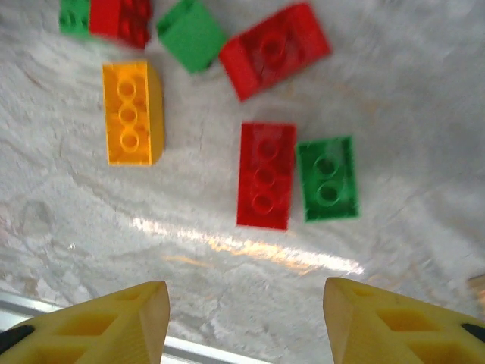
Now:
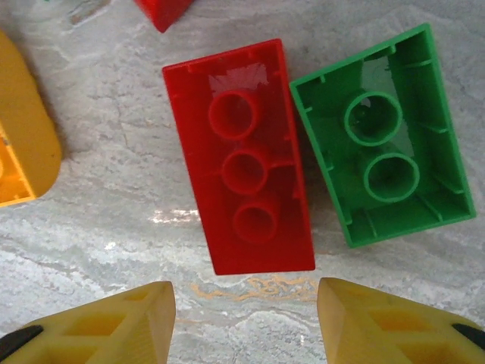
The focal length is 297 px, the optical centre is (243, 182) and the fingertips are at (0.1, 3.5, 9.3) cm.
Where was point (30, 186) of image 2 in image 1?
[151, 157]
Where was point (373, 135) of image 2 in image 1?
[324, 173]
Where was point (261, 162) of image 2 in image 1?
[272, 175]
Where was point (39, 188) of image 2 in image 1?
[154, 160]
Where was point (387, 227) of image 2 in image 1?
[322, 217]
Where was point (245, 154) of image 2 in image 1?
[266, 169]
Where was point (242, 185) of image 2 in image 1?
[261, 184]
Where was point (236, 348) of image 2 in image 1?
[225, 287]
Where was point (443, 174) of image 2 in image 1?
[351, 201]
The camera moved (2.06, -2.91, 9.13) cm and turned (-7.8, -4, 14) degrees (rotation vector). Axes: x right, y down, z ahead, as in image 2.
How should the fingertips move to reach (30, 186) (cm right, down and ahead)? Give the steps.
Match in image 1: (151, 157)
Lens distortion: small
With the camera's turn undone = (151, 157) rotated by (7.8, 4, -14) degrees = (164, 138)
Disparity in x = 164 - 30 = 134 px
Pixels from centre = 164 - 243 = -79 px
Depth = (focal length * move right - pixels from centre * move ahead) / disparity = (297 * 2.06 - (-79) * 9.13) / 134 = (611.82 - (-721.27)) / 134 = 1333.09 / 134 = 9.9 cm
Right of the camera = (x - centre x) * depth / focal length = (30 - 243) * 9.9 / 297 = -7.1 cm
Down from the camera = (y - centre y) * depth / focal length = (186 - 182) * 9.9 / 297 = 0.1 cm
Offset = (right, down, depth) - fingertips = (-7.1, 0.1, 9.9) - (0.1, 3.5, 9.3) = (-7.2, -3.4, 0.6) cm
If I closed now, would that point be between the fingertips? no
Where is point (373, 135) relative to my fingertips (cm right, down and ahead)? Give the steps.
Match in image 1: (324, 173)
Lens distortion: small
With the camera's turn undone = (324, 173) rotated by (7.8, 4, -14) degrees = (338, 109)
Disparity in x = 338 - 373 = -35 px
Pixels from centre = 338 - 243 = 95 px
Depth = (focal length * move right - pixels from centre * move ahead) / disparity = (297 * 2.06 - 95 * 9.13) / (-35) = (611.82 - 867.35) / (-35) = -255.53 / (-35) = 7.3 cm
Right of the camera = (x - centre x) * depth / focal length = (373 - 243) * 7.3 / 297 = 3.2 cm
Down from the camera = (y - centre y) * depth / focal length = (135 - 182) * 7.3 / 297 = -1.2 cm
Offset = (right, down, depth) - fingertips = (3.2, -1.2, 7.3) - (0.1, 3.5, 9.3) = (3.1, -4.7, -2.0) cm
If I closed now, would that point be between the fingertips? no
